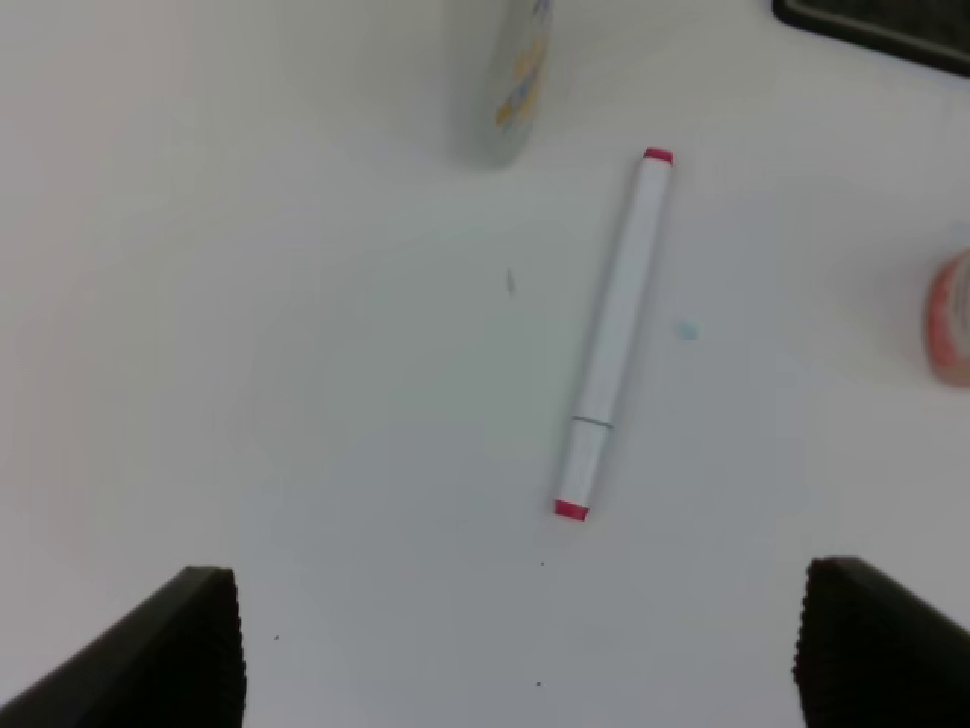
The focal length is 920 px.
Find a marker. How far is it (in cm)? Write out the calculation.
Location: (614, 334)
Endpoints: (568, 515), (661, 149)
Size in pixels = √((661 − 568)² + (515 − 149)²) = 378 px
True size ≈ 13.3 cm
Depth = focal length × true size / size in pixels = 920 × 13.3 / 378 = 32.4 cm
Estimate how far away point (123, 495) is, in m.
0.297
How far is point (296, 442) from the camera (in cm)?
30.2
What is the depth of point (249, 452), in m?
0.301
